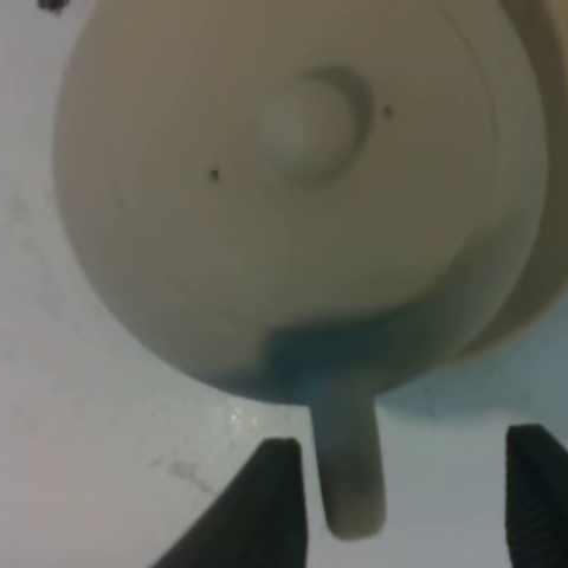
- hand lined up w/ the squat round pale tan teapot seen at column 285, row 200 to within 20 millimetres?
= nope
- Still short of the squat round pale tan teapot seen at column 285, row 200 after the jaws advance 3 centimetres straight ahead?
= nope
